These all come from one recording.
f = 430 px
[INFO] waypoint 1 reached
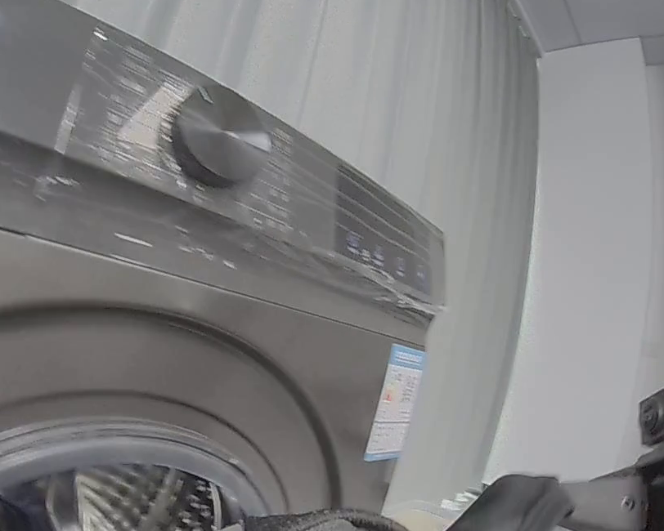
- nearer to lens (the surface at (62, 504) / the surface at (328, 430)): the surface at (328, 430)
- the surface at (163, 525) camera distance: 0.524 metres
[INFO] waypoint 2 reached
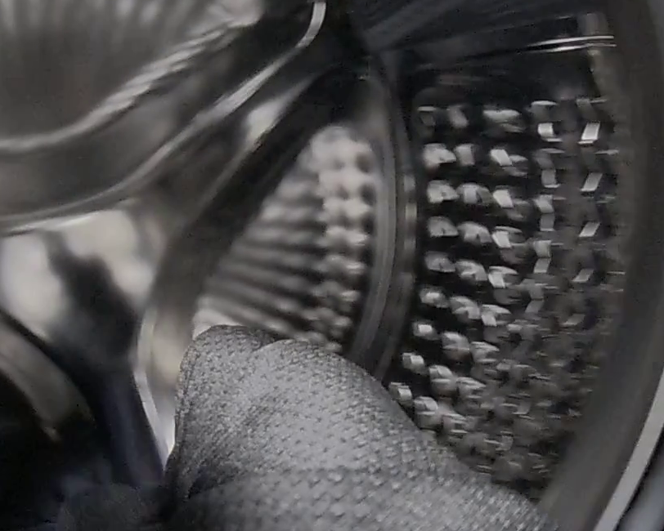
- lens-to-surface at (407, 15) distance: 0.226 metres
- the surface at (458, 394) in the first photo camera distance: 1.889 metres
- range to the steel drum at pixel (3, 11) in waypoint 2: 0.169 metres
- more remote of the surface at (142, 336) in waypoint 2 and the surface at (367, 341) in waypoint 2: the surface at (367, 341) in waypoint 2
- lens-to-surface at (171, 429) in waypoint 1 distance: 0.225 metres
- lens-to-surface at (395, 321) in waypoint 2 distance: 0.356 metres
